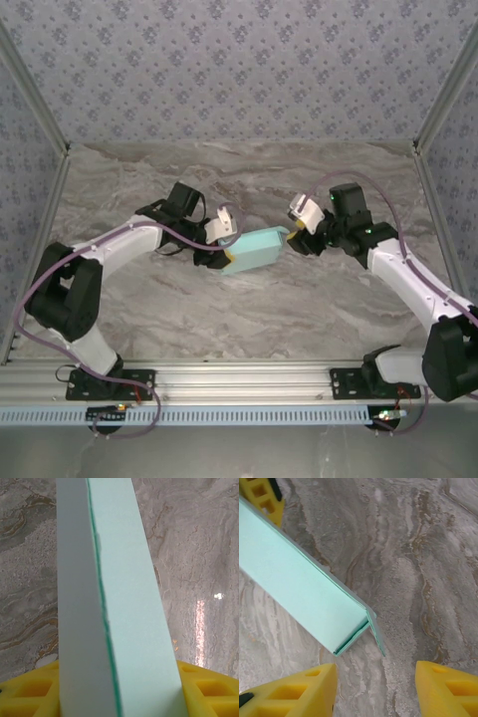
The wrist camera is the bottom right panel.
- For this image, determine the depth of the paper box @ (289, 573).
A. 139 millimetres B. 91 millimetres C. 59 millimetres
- A.
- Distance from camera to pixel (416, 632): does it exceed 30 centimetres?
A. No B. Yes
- A.
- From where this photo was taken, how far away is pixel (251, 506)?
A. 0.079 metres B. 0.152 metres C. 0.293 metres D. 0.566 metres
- B.
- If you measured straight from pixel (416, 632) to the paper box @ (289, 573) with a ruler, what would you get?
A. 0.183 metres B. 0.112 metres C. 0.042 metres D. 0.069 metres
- A.
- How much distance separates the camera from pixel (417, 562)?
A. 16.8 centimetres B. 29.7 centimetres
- B.
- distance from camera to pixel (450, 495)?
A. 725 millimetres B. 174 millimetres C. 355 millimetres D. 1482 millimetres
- C.
